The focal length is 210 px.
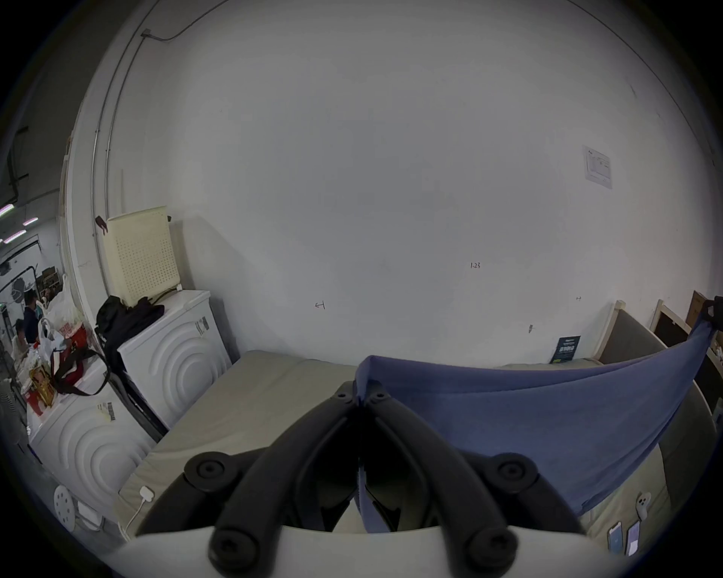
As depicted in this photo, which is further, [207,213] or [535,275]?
[207,213]

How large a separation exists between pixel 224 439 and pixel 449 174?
4.064ft

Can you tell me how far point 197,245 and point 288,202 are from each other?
0.68 meters

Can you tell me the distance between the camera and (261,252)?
3.030 ft

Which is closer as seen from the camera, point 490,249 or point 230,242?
point 490,249

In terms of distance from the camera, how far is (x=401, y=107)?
1.957 feet

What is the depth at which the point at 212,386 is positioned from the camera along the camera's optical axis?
0.76 meters

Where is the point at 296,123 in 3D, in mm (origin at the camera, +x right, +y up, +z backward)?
(-265, 681, -683)

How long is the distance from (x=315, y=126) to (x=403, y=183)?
0.43m

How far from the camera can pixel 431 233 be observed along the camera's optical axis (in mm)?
752

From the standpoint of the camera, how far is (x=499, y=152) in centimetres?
58.0

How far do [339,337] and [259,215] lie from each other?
2.218 ft

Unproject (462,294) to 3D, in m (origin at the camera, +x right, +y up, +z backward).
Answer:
(0.409, -0.022, -0.805)

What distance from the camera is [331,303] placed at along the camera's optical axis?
940 millimetres

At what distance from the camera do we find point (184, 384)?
2.358 ft

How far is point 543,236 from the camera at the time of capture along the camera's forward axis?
646mm

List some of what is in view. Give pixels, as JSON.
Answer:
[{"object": "blue shirt", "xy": [548, 415]}]
